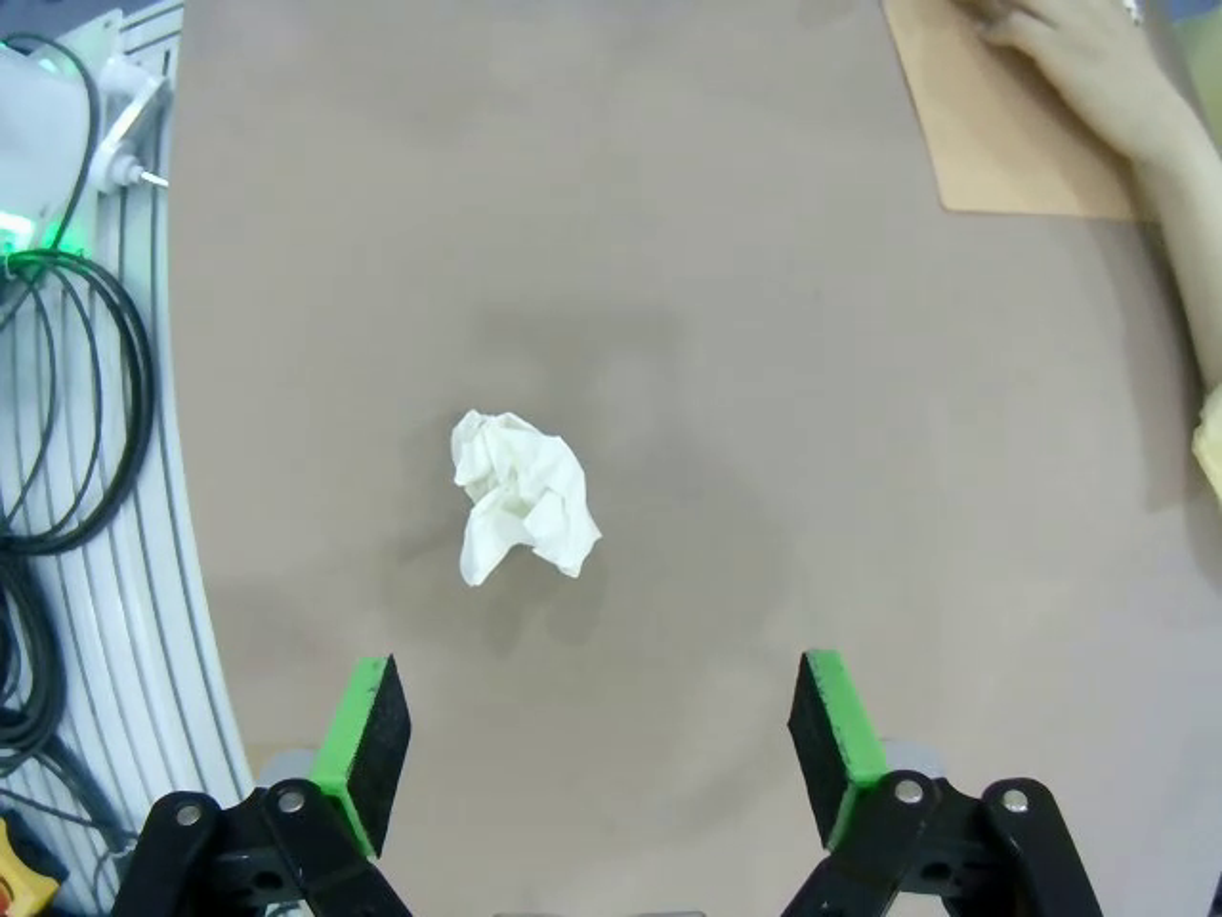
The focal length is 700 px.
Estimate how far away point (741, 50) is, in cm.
26.3
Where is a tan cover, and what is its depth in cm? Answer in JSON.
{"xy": [1011, 132], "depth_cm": 27.1}
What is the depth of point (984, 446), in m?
0.276
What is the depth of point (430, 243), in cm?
26.0
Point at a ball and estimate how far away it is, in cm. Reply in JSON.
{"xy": [518, 495], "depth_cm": 23.7}
